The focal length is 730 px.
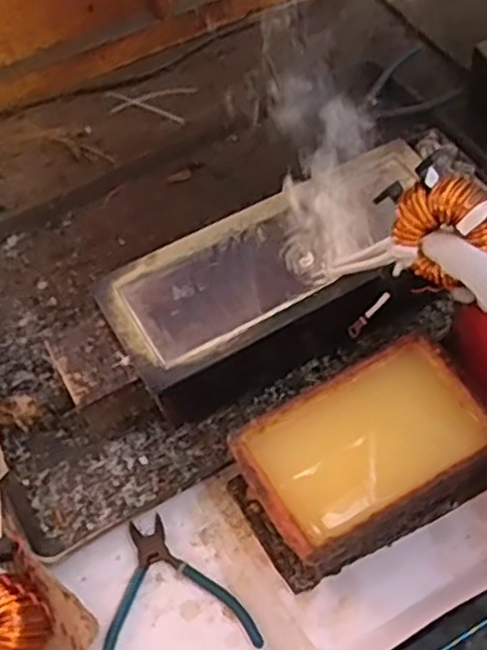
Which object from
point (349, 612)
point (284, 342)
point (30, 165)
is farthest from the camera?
point (30, 165)

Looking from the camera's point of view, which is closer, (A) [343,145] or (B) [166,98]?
(A) [343,145]

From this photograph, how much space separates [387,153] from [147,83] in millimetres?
406

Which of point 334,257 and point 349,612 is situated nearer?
point 349,612

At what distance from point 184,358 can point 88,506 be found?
157 mm

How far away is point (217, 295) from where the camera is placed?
670mm

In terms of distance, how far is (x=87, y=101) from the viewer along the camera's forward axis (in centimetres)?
100.4

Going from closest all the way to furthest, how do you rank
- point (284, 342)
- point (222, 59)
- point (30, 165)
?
point (284, 342), point (30, 165), point (222, 59)

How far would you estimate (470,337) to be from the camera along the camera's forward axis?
2.062ft

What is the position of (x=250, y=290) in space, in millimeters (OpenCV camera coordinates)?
(8, -28, 666)

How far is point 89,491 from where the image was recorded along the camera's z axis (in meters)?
0.658

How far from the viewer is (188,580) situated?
59.2 cm

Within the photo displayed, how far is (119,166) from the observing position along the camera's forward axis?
0.896 meters

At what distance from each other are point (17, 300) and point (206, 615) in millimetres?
396

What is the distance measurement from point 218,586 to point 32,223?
1.546ft

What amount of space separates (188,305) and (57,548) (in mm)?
235

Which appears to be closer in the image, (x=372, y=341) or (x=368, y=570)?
(x=368, y=570)

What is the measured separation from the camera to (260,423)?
0.603 m

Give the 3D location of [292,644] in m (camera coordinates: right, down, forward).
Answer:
(0.037, 0.250, 0.547)

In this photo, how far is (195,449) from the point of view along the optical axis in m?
0.663

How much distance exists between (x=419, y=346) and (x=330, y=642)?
0.257m

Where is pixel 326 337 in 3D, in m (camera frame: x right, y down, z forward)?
(0.078, 0.013, 0.679)

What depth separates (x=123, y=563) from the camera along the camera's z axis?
61.2 centimetres
